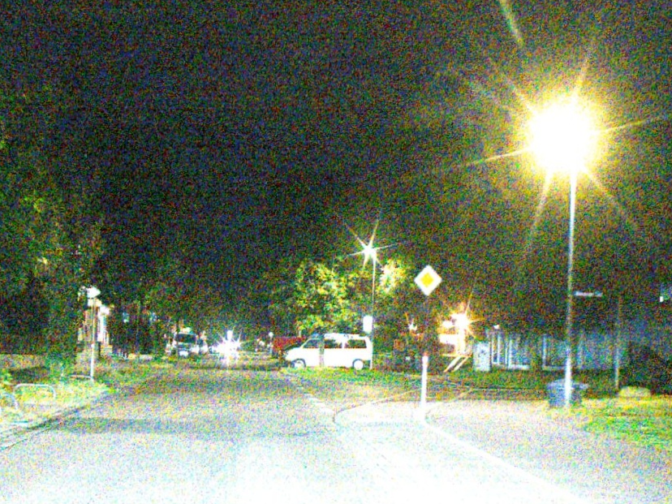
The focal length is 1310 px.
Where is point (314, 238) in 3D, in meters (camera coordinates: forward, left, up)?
(73.36, 1.23, 0.71)

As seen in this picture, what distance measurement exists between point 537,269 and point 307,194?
2062 cm

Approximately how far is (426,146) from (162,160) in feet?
72.0

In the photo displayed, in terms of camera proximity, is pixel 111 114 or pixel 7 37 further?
pixel 111 114

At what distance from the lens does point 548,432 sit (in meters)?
23.3

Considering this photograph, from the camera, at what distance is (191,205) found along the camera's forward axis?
47.9 m

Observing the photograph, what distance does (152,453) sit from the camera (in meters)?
18.1

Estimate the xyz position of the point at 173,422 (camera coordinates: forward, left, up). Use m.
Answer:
(24.85, 3.11, -3.11)

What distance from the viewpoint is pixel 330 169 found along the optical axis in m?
72.2

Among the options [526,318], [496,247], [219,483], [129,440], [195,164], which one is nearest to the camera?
[219,483]

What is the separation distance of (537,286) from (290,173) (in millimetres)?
23932

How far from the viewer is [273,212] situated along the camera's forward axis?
71.5 meters

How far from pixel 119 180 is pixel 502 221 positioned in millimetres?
14647

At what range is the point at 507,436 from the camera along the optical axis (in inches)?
870

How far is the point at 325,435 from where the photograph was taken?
22.1 meters

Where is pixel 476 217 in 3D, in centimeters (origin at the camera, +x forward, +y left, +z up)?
(5677, -601, 137)

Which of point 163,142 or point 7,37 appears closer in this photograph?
point 7,37

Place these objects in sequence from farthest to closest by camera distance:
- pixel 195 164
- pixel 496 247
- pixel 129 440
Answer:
pixel 496 247, pixel 195 164, pixel 129 440

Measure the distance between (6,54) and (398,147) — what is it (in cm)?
4795

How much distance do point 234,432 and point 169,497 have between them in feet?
31.4

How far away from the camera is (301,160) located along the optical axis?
7208 cm

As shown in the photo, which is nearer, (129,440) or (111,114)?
(129,440)

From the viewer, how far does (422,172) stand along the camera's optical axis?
2712 inches
